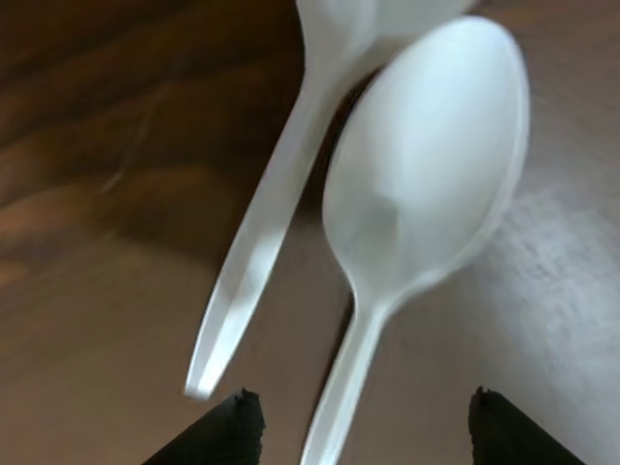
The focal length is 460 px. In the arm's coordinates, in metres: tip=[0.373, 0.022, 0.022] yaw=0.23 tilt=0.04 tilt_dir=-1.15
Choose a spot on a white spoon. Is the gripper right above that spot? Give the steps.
White spoon: at (430, 155)
Where the gripper would land: (355, 324)
Gap right in the image: about 0.015 m
Gap up in the image: about 0.048 m
Image right, in the arm's axes = (cos(yaw), sin(yaw)) = (cos(0.23), sin(0.23)) = (0.974, 0.228)
Image up, in the arm's axes = (-sin(yaw), cos(yaw)) = (-0.228, 0.974)
Move = gap right * image right + gap up * image up = 0.015 * (0.974, 0.228) + 0.048 * (-0.228, 0.974) = (0.004, 0.050) m
New position = tip + move = (0.373, 0.022) + (0.004, 0.050) = (0.377, 0.072) m
Length of the move = sqrt(0.004^2 + 0.050^2) = 0.050 m
Lined up (within 0.02 m)? 0.050 >= 0.02, so no
